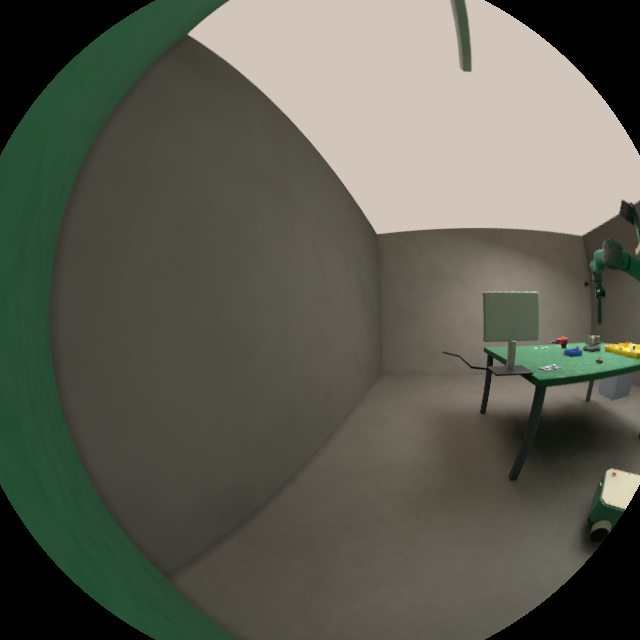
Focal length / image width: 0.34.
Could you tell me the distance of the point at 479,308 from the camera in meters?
3.112

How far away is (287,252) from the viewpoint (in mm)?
1250

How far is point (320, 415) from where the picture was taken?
1.617 metres

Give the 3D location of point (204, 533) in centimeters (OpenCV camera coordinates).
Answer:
(-53.0, 98.0, 54.0)

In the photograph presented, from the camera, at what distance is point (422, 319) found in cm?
360.4

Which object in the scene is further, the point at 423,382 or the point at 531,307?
the point at 423,382

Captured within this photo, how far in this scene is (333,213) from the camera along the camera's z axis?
192.1 cm

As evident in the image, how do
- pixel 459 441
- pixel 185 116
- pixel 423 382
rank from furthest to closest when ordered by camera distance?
pixel 423 382
pixel 459 441
pixel 185 116

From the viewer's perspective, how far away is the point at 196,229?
689mm

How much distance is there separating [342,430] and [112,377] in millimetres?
1941

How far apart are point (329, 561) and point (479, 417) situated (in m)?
2.040

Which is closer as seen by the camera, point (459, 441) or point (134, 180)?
point (134, 180)

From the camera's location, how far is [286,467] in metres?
1.169

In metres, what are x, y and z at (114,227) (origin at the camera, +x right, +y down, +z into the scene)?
(-0.618, -0.278, 0.399)

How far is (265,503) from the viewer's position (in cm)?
94.4

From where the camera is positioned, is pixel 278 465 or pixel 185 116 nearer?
pixel 185 116

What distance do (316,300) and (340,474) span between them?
4.214ft

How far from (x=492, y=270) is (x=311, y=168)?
349.7 cm

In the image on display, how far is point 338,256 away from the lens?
6.563 ft

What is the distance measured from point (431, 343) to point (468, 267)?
1.553 m

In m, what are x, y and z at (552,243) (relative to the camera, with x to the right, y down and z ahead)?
(4.497, -1.480, 2.241)

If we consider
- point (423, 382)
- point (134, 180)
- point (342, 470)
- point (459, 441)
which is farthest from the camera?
point (423, 382)

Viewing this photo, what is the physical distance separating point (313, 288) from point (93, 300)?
1327 millimetres
